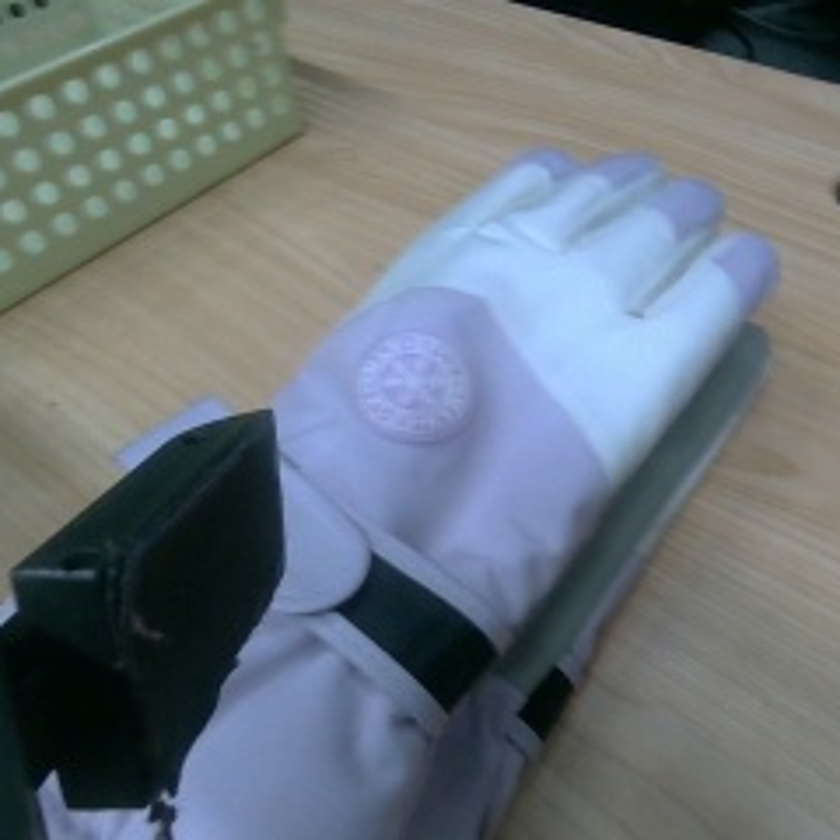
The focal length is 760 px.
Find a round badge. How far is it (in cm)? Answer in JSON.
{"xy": [414, 386], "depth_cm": 18.0}
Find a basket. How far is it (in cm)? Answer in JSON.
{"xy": [1, 131], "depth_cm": 28.7}
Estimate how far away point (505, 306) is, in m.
0.20
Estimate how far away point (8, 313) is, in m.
0.32
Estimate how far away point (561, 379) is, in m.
0.19
